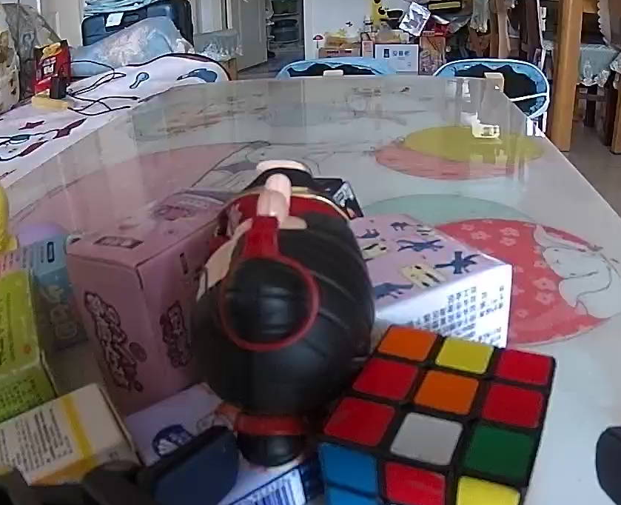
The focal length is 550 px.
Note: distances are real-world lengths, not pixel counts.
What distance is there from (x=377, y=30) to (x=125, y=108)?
275.7 cm

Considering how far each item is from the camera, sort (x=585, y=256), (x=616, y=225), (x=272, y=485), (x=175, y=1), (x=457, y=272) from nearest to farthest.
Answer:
(x=272, y=485)
(x=457, y=272)
(x=585, y=256)
(x=616, y=225)
(x=175, y=1)

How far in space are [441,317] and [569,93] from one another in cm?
184.8

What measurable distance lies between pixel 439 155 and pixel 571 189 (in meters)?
0.120

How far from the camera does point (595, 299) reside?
0.764 feet

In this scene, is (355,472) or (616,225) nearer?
(355,472)

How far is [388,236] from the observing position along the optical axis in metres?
0.191

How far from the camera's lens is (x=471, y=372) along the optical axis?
12.0 centimetres

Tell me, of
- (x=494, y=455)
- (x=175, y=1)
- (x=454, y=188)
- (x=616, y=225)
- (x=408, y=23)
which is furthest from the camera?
(x=408, y=23)

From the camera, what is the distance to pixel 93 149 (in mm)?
574

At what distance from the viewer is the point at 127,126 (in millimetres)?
658

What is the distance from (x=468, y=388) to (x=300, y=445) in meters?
0.042

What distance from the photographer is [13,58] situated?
130.6 cm

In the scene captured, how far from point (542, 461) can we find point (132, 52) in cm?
168.4

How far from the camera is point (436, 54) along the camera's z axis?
3481 millimetres

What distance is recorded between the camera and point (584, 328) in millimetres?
214

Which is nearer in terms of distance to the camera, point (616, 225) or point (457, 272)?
point (457, 272)

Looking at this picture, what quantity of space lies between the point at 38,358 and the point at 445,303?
0.122m

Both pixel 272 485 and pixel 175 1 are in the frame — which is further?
pixel 175 1

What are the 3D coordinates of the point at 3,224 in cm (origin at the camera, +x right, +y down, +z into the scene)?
(-14.0, -1.5, 22.2)

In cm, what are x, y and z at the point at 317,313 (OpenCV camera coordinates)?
(0.2, 1.3, 12.1)

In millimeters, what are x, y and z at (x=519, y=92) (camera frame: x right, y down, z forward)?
(371, -300, 934)

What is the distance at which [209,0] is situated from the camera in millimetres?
3587
